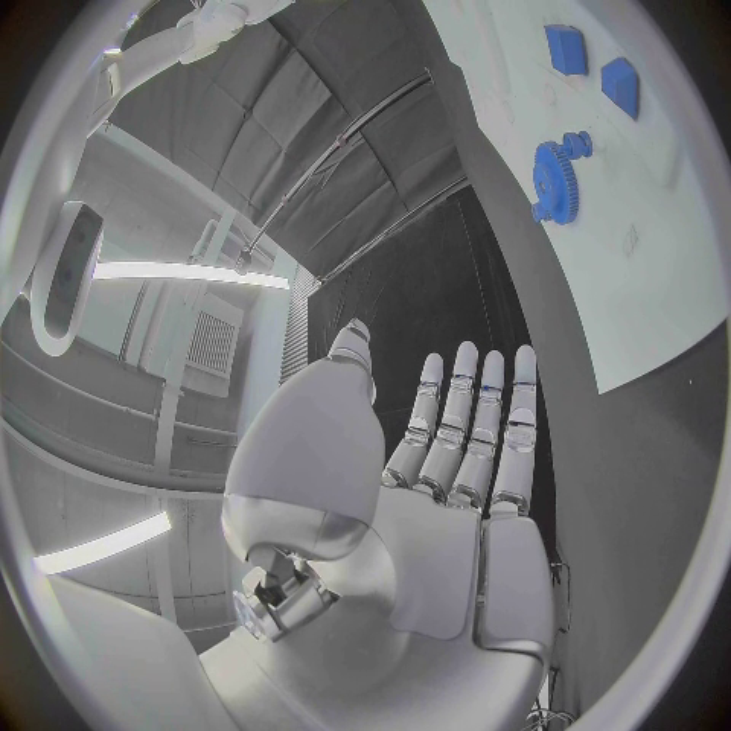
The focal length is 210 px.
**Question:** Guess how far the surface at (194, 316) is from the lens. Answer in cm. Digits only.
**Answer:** 173.0

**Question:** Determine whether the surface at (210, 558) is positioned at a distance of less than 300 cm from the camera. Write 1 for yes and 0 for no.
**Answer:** 1

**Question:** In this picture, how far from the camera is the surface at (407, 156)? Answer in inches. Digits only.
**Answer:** 30.8

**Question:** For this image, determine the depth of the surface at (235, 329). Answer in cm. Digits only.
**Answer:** 228.4

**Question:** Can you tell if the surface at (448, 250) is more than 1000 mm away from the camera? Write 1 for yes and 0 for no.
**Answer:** 0

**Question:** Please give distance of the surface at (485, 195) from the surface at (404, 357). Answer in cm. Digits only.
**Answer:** 57.9

